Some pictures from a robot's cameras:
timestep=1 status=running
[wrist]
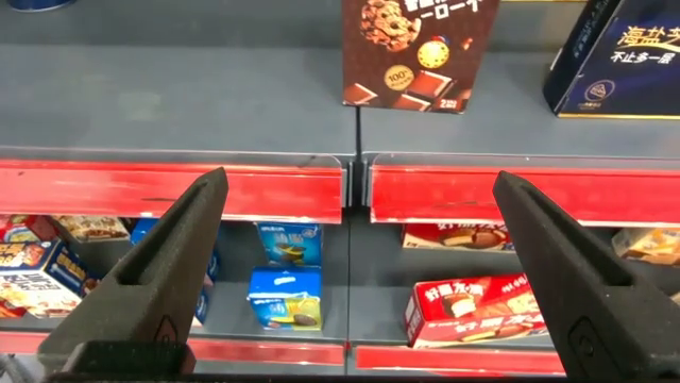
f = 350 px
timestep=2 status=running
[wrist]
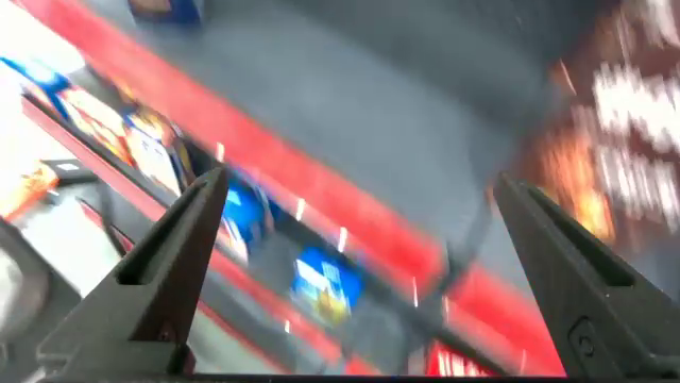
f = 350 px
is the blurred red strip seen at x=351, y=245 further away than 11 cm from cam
yes
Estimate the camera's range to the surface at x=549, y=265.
around 9.1 cm
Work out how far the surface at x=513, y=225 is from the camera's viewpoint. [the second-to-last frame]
around 10.9 cm
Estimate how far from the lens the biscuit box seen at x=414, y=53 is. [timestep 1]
around 22.8 cm
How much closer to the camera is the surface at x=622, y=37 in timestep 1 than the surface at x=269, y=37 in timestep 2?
10.9 cm
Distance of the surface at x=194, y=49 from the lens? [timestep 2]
around 29.6 cm
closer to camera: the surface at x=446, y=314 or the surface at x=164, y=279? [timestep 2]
the surface at x=164, y=279
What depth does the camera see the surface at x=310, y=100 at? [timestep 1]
around 26.7 cm
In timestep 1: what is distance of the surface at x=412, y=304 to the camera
around 46.7 cm
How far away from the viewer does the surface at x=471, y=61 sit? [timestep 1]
around 22.7 cm
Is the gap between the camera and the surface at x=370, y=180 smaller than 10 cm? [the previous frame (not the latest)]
no
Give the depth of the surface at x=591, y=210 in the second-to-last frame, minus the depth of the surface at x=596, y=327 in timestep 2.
15.4 cm
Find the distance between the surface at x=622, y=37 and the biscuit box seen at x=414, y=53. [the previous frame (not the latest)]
around 12.4 cm
